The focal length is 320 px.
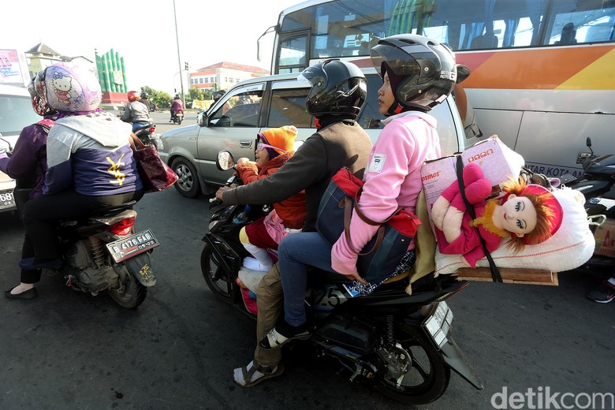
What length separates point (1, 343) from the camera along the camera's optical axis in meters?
2.42

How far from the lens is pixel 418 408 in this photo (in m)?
2.03

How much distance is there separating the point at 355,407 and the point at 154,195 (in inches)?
206

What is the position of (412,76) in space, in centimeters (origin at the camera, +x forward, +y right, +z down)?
(156, 51, -62)

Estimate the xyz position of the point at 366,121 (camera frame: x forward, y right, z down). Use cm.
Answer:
(427, 78, -110)

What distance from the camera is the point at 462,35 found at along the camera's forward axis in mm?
5523

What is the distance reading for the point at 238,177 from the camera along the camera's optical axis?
2518 mm

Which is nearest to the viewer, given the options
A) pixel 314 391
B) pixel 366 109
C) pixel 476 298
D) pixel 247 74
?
pixel 314 391

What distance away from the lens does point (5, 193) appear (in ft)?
12.3

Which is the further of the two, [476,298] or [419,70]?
[476,298]

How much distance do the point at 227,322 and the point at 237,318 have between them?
9 centimetres

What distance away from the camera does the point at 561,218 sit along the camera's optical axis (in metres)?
1.17

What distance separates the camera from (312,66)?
2.01 metres

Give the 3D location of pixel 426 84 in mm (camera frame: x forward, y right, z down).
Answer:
(1557, 578, -582)

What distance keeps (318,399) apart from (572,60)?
5.74 metres

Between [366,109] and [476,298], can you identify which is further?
[366,109]

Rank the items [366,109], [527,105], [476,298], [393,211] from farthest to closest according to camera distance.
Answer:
[527,105]
[366,109]
[476,298]
[393,211]

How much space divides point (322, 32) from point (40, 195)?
627 cm

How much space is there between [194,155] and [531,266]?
540cm

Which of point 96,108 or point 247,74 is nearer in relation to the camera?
point 96,108

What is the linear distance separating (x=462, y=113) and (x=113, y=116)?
166 inches

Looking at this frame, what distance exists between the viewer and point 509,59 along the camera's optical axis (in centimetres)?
516

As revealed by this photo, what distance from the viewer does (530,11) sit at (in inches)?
193
